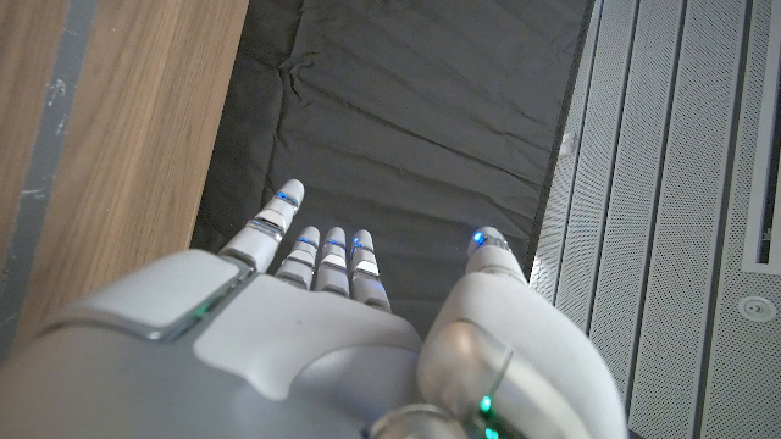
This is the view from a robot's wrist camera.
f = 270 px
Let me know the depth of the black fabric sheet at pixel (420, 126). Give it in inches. 25.9 inches.
